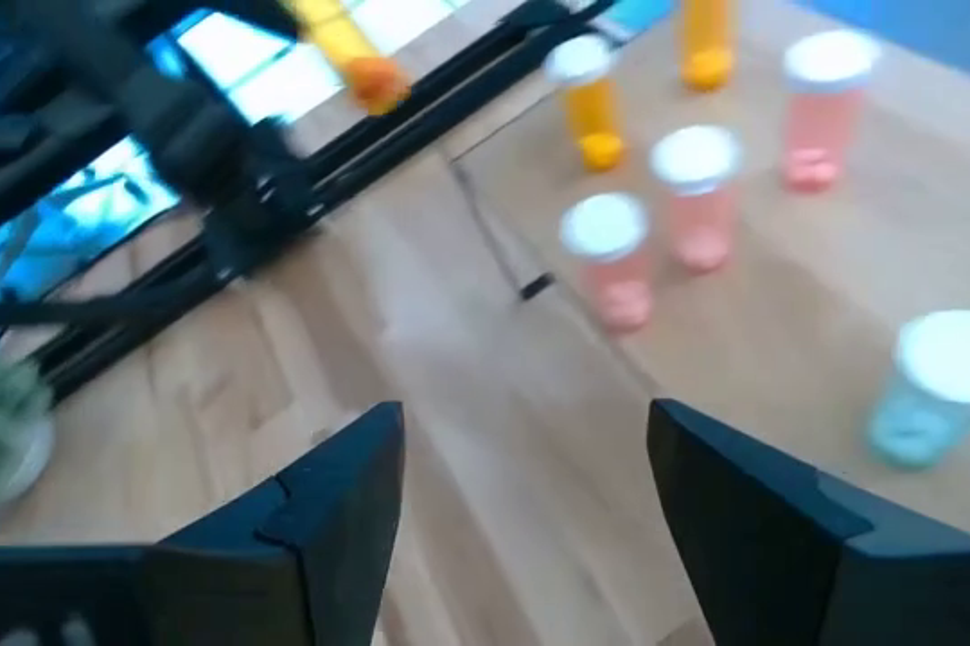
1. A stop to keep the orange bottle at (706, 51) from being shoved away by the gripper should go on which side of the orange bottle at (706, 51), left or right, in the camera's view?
Right
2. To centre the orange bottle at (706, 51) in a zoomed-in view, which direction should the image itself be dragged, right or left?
Left
